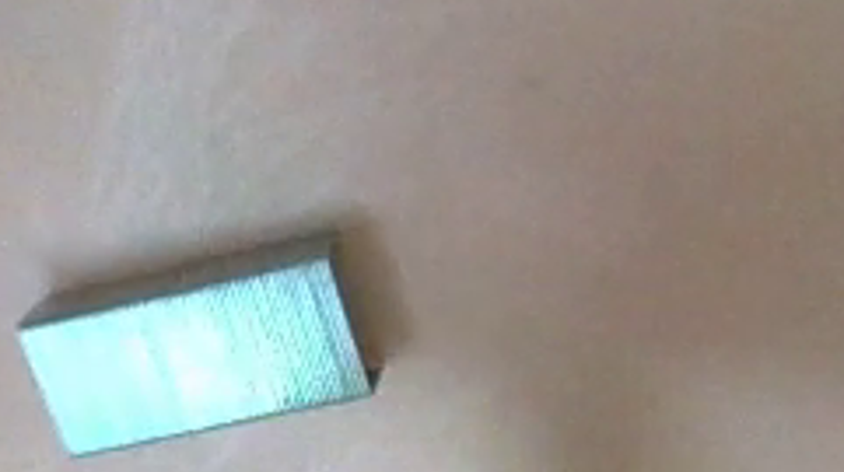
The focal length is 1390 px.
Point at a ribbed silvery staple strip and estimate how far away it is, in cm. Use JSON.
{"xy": [243, 337], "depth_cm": 11.2}
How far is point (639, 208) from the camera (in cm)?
11.2
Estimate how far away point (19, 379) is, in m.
0.120
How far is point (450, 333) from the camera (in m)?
0.116
